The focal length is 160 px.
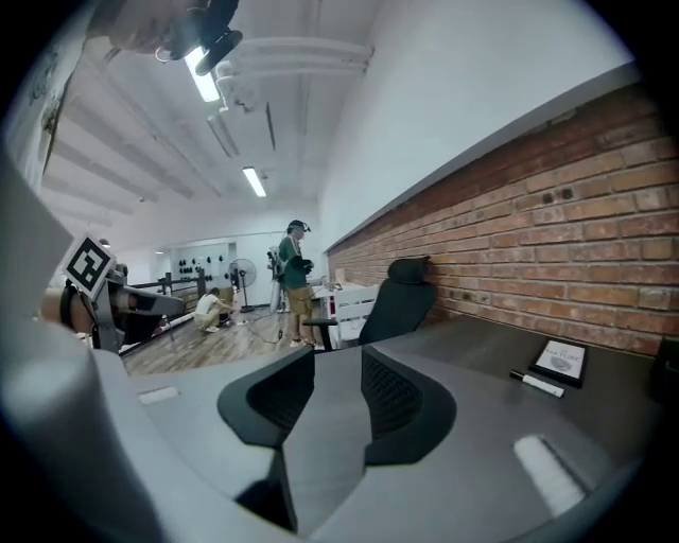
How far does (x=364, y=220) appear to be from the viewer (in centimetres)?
142.4

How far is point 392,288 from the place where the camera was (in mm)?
1007

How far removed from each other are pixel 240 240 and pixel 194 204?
193.6 cm

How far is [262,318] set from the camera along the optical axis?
3.271 m

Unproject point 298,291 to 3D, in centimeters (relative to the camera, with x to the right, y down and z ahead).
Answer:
(-44.4, 24.1, 177.5)

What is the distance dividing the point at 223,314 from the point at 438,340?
3806 millimetres

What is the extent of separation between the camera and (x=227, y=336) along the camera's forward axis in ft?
7.515

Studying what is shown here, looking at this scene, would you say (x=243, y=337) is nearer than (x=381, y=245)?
No

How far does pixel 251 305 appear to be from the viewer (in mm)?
4058

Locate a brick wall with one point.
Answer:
[552,244]

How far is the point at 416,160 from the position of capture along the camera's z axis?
67.6cm

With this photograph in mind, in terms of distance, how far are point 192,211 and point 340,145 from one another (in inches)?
181.93

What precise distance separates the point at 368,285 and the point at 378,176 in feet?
3.757

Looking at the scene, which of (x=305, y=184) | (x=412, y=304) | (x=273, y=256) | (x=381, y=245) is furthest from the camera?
(x=305, y=184)

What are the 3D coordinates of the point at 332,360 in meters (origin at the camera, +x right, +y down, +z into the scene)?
(-0.016, 0.282, 0.461)

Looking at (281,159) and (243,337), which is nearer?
(243,337)

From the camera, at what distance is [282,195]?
422.3cm

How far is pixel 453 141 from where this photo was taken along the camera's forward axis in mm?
445
